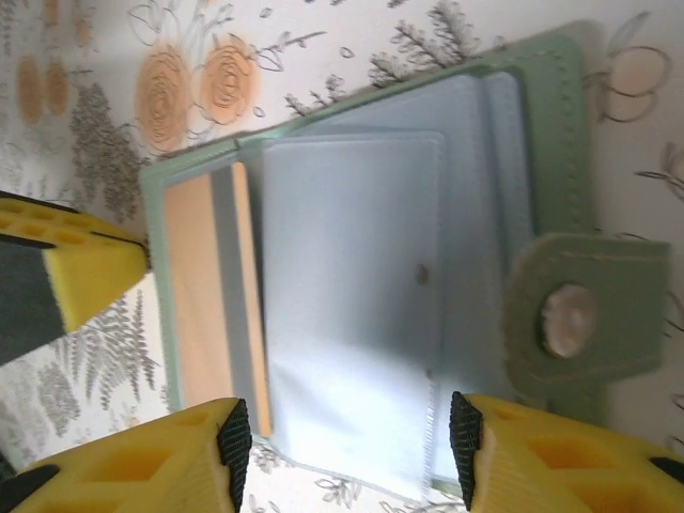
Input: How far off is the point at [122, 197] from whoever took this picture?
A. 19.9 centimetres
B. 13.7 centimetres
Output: A. 19.9 centimetres
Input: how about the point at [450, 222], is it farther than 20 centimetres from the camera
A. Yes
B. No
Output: B. No
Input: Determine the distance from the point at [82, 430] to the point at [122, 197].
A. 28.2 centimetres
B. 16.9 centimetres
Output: B. 16.9 centimetres
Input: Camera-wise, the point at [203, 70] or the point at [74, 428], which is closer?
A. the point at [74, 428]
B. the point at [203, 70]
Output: B. the point at [203, 70]
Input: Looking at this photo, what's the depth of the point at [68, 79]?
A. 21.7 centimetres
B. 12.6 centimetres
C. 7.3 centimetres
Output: A. 21.7 centimetres
